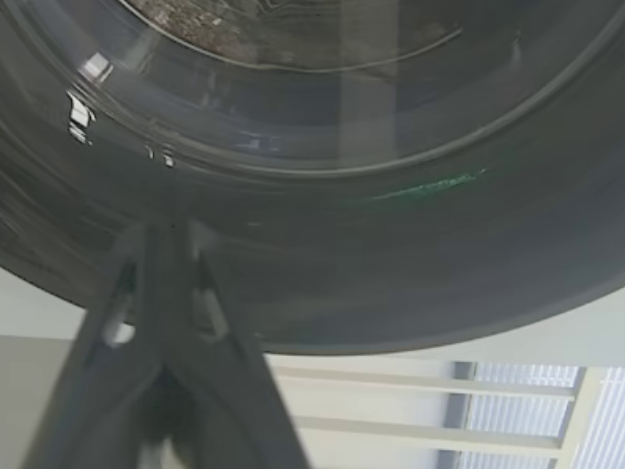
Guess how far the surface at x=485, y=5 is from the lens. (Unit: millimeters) Around 338 mm.
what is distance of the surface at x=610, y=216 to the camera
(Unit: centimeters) Its depth is about 36.5 cm.
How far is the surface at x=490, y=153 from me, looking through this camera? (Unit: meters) Depth: 0.362 m.
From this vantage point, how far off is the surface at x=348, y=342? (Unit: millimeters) Looks like 401 mm.
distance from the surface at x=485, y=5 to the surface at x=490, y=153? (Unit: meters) Somewhere around 0.066 m.
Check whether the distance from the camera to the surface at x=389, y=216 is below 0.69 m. Yes.
